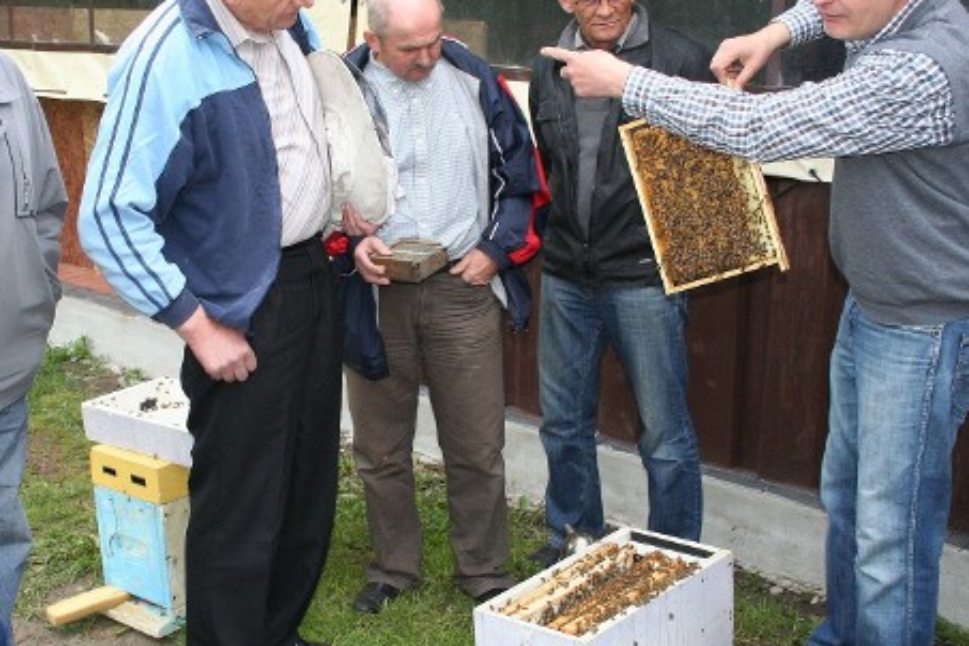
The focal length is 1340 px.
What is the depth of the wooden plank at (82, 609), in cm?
475.8
